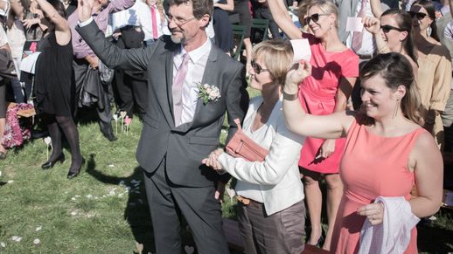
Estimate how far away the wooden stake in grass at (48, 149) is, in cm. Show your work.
Edge pixels: (45, 137), (49, 158)
Real size: about 28.6 cm
Size in pixels = sqrt((49 - 45)^2 + (158 - 137)^2) = 21 px
Focal length: about 490 px
Depth = focal length * real size / size in pixels = 490 * 28.6 / 21 = 667.3 cm
